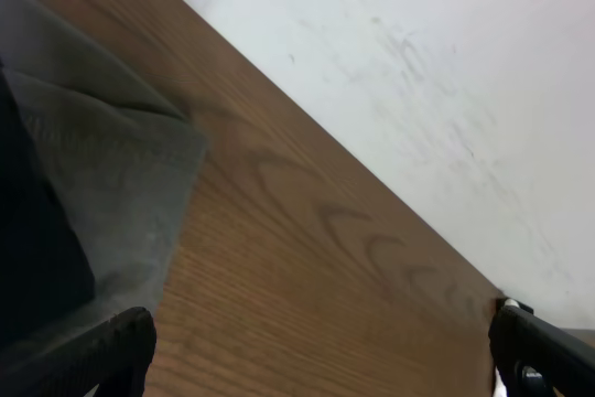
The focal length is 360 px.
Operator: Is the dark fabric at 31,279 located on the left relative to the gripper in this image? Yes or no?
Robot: yes
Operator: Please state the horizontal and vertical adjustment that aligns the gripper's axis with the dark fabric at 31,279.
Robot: The gripper should go 14.4 centimetres to the left and 4.1 centimetres down.
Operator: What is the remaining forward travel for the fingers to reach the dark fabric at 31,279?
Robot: The dark fabric at 31,279: 6.9 centimetres.
